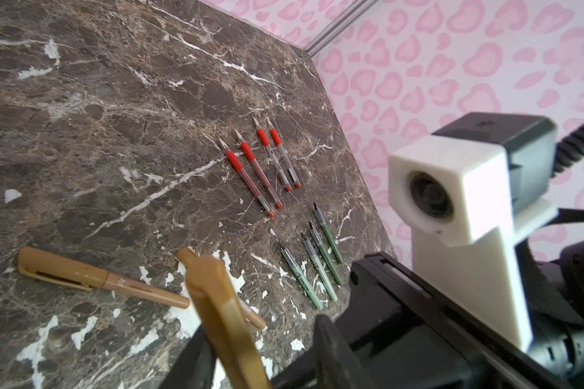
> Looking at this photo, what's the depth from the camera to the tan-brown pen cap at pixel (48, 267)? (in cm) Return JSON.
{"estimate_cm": 18.2}
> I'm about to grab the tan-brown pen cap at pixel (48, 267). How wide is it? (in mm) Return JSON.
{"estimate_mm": 20}
